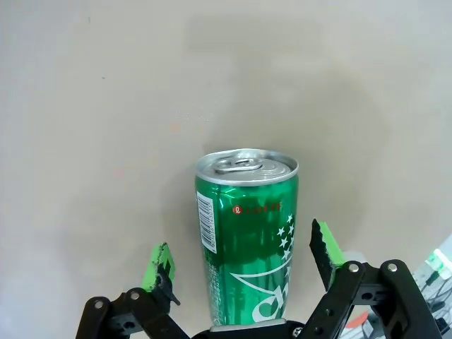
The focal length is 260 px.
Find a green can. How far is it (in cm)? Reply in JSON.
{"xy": [247, 187], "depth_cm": 10.5}
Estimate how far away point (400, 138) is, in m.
0.149
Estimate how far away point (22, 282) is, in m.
0.182
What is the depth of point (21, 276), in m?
0.179
